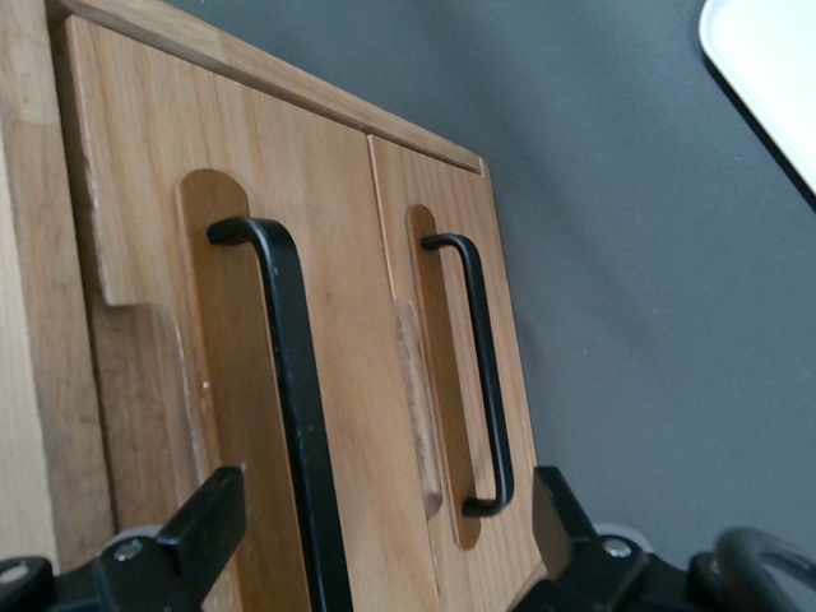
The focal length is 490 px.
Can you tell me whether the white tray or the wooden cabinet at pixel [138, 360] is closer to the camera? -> the wooden cabinet
